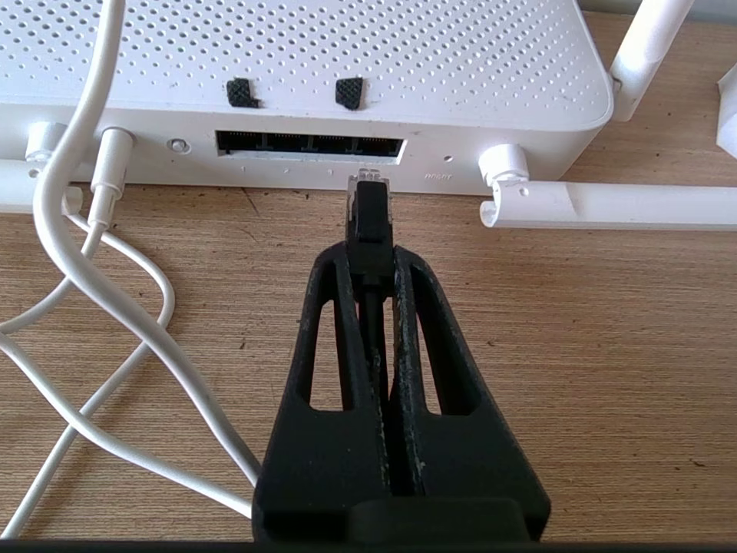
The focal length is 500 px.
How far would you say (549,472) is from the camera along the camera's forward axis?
13.7 centimetres

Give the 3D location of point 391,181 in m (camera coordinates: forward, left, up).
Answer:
(0.166, -0.007, 0.031)

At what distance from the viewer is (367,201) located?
0.412ft

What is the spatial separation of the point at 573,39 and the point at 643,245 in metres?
0.073

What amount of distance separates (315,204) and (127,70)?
2.65 inches

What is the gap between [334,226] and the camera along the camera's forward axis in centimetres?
16.2

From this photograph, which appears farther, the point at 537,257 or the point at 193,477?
the point at 537,257

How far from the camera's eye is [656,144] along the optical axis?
20.4 cm

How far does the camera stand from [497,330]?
0.505ft

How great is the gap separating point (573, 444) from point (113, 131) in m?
0.156

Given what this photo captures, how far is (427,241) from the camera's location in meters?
0.165

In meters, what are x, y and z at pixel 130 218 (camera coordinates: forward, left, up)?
(0.153, 0.076, 0.018)

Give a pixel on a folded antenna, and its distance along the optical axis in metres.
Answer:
[641,205], 0.153 metres

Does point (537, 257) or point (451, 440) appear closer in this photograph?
point (451, 440)

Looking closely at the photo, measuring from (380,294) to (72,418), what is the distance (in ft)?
0.252

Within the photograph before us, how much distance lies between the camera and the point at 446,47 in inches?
6.28

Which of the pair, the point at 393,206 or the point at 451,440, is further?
the point at 393,206

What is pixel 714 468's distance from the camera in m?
0.145
